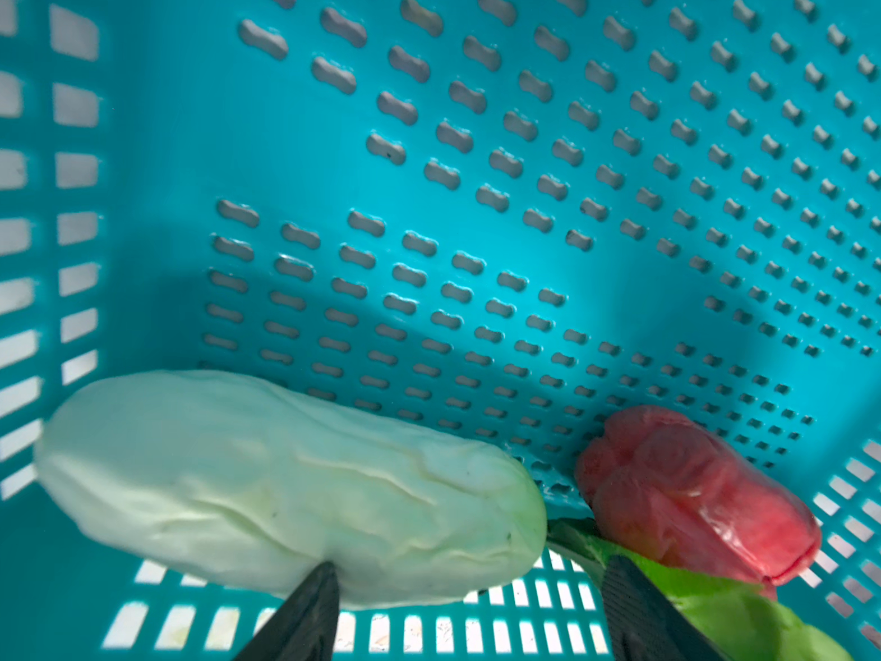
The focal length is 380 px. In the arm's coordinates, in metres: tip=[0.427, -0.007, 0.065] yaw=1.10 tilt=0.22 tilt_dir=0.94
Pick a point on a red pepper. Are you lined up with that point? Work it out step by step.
Red pepper: pixel (685, 504)
Spot straight below the gripper: (463, 558)
Error right in the picture ≈ 0.068 m
Error up in the picture ≈ 0.000 m
Picture right, in the arm's axes = (cos(yaw), sin(yaw)) = (cos(1.10), sin(1.10)) = (0.454, 0.891)
Picture up, in the arm's axes = (-sin(yaw), cos(yaw)) = (-0.891, 0.454)
Move = error right * picture right + error up * picture up = 0.068 * (0.454, 0.891) + 0.000 * (-0.891, 0.454) = (0.031, 0.061) m
Target = tip + move = (0.427, -0.007) + (0.031, 0.061) = (0.458, 0.054) m
Length of the move = sqrt(0.031^2 + 0.061^2) = 0.068 m
Lined up (within 0.02 m)? 0.068 >= 0.02, so no
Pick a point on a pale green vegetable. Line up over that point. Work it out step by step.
Pale green vegetable: pixel (240, 481)
Spot straight below the gripper: (463, 558)
Error right in the picture ≈ -0.048 m
Error up in the picture ≈ 0.027 m
Picture right, in the arm's axes = (cos(yaw), sin(yaw)) = (cos(1.10), sin(1.10)) = (0.454, 0.891)
Picture up, in the arm's axes = (-sin(yaw), cos(yaw)) = (-0.891, 0.454)
Move = error right * picture right + error up * picture up = -0.048 * (0.454, 0.891) + 0.027 * (-0.891, 0.454) = (-0.046, -0.031) m
Target = tip + move = (0.427, -0.007) + (-0.046, -0.031) = (0.381, -0.038) m
Length of the move = sqrt((-0.046)^2 + (-0.031)^2) = 0.055 m
Lined up to begin with (within 0.02 m)? 0.055 >= 0.02, so no
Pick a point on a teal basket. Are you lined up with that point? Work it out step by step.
Teal basket: pixel (505, 214)
Spot straight below the gripper: (463, 558)
Error right in the picture ≈ 0.022 m
Error up in the picture ≈ 0.071 m
Picture right, in the arm's axes = (cos(yaw), sin(yaw)) = (cos(1.10), sin(1.10)) = (0.454, 0.891)
Picture up, in the arm's axes = (-sin(yaw), cos(yaw)) = (-0.891, 0.454)
Move = error right * picture right + error up * picture up = 0.022 * (0.454, 0.891) + 0.071 * (-0.891, 0.454) = (-0.053, 0.052) m
Target = tip + move = (0.427, -0.007) + (-0.053, 0.052) = (0.374, 0.045) m
Length of the move = sqrt((-0.053)^2 + 0.052^2) = 0.074 m
Lined up (within 0.02 m)? 0.074 >= 0.02, so no
